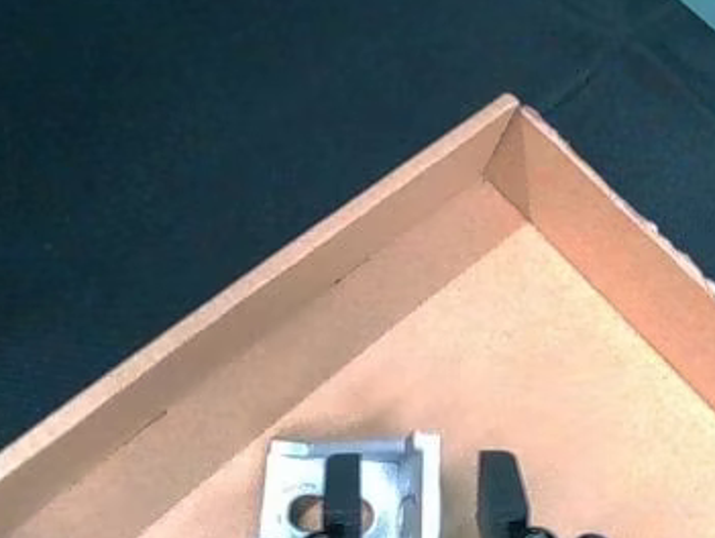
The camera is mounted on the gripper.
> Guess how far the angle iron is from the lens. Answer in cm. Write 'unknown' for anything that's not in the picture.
Around 20.8 centimeters.
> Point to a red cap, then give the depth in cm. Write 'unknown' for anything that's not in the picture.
unknown
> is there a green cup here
No.
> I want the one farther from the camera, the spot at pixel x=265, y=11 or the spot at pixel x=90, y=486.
The spot at pixel x=265, y=11.
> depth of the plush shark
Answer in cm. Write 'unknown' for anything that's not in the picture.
unknown
